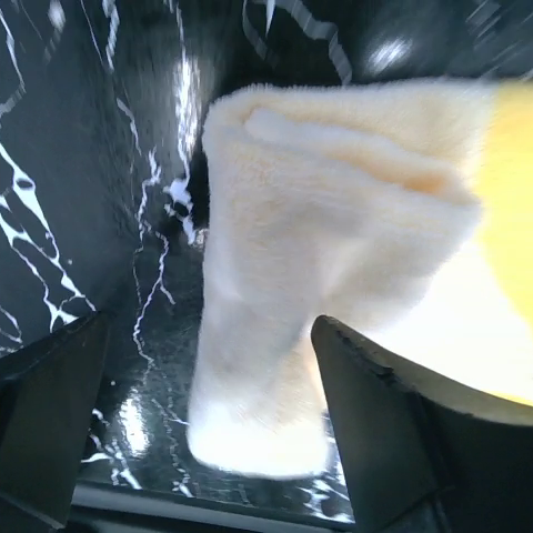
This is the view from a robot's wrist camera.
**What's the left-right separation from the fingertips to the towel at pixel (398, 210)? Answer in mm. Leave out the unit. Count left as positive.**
-59

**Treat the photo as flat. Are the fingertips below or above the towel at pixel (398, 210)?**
below

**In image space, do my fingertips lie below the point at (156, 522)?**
no

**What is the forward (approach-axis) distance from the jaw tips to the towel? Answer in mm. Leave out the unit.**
21

